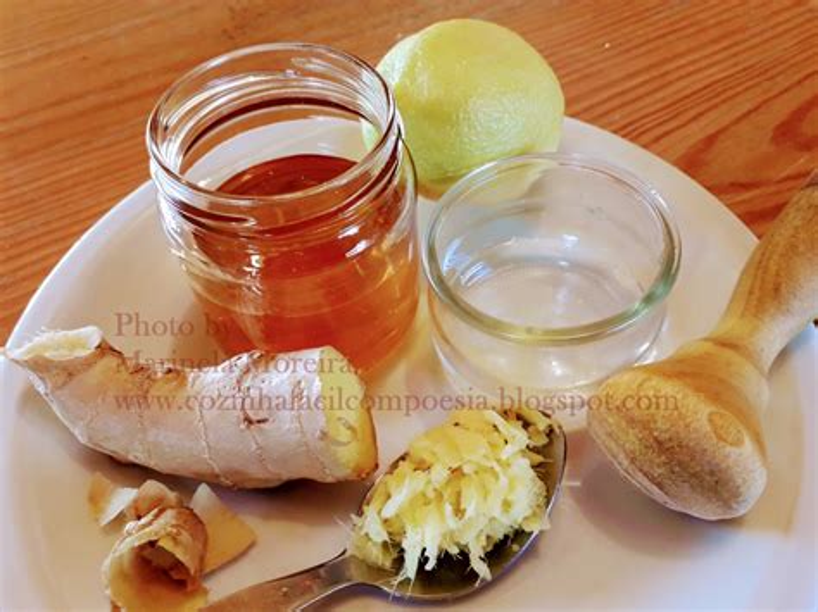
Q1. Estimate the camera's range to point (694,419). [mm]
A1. 343 mm.

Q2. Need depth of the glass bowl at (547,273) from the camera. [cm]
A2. 43.5 cm.

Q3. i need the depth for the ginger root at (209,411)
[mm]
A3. 367 mm.

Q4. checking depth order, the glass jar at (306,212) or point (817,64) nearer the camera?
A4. The glass jar at (306,212).

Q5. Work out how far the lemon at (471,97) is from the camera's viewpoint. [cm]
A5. 40.8 cm.

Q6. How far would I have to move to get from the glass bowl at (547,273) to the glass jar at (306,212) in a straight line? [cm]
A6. 9.5 cm.

